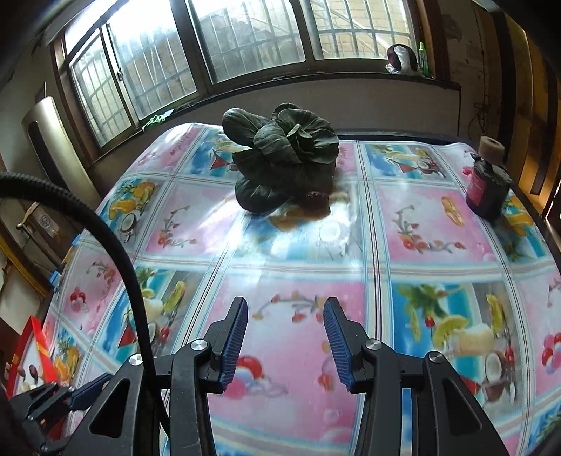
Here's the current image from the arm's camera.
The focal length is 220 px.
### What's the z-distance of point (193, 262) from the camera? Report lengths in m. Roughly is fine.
0.23 m

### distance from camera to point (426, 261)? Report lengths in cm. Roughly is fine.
16 cm

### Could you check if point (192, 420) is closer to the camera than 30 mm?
no

